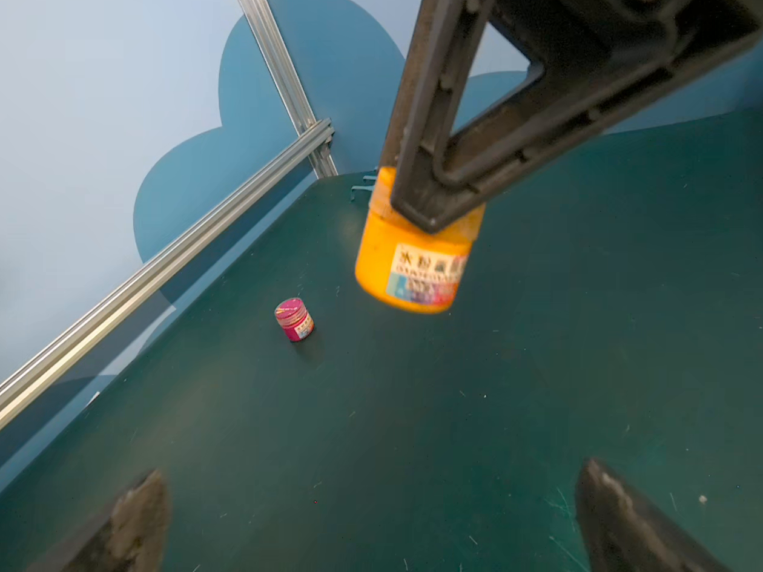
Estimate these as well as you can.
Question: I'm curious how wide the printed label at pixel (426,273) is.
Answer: The printed label at pixel (426,273): about 1.7 cm.

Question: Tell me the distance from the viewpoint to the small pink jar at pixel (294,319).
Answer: That's 43.0 cm.

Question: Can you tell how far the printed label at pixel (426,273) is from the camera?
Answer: It's roughly 9.6 cm from the lens.

